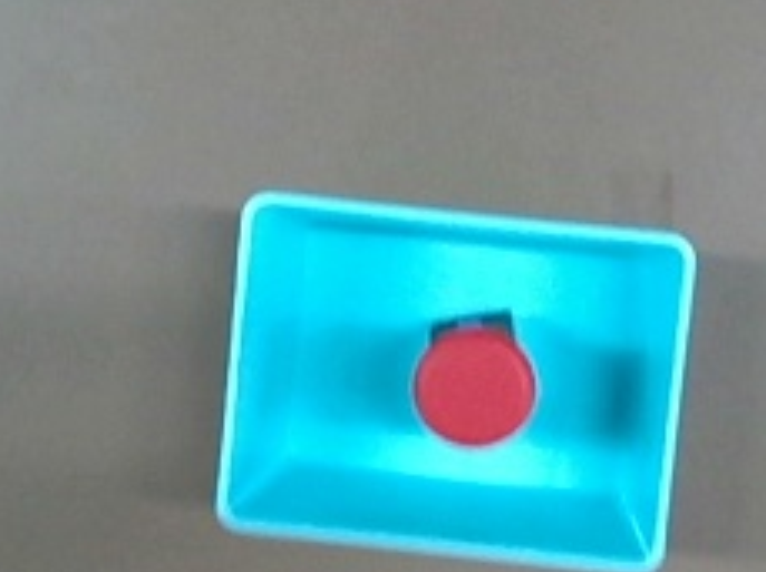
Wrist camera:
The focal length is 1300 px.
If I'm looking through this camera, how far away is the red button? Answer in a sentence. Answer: The red button is at a depth of 41.1 cm.
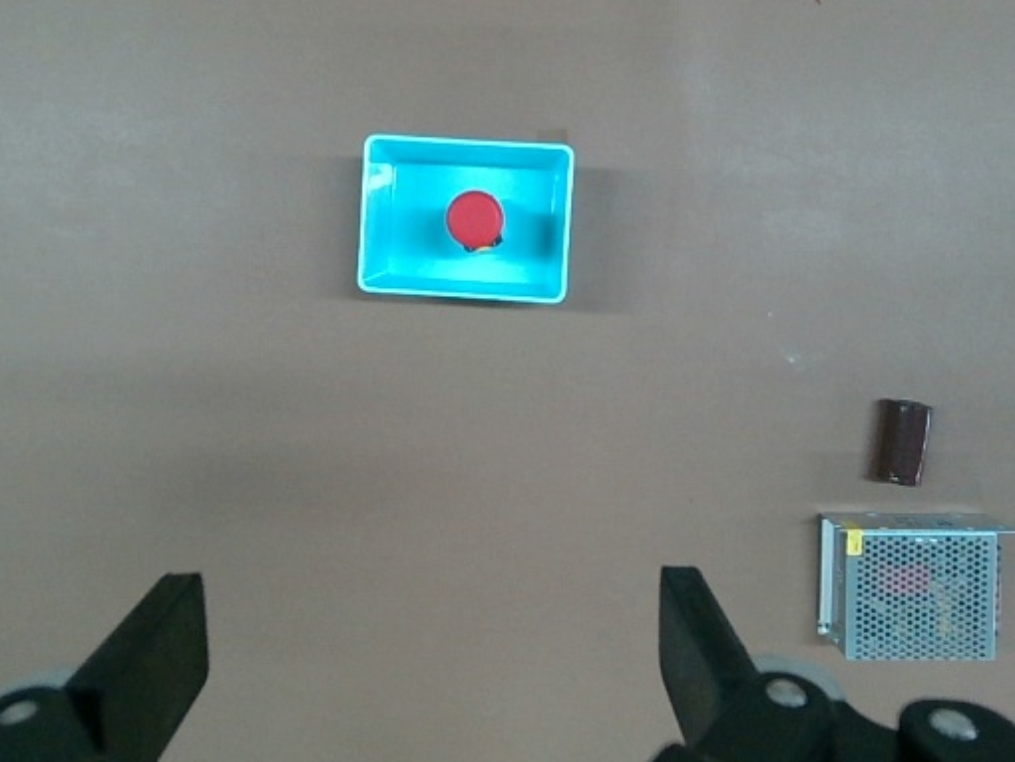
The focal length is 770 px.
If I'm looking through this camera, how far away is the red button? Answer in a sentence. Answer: The red button is at a depth of 53.2 cm.
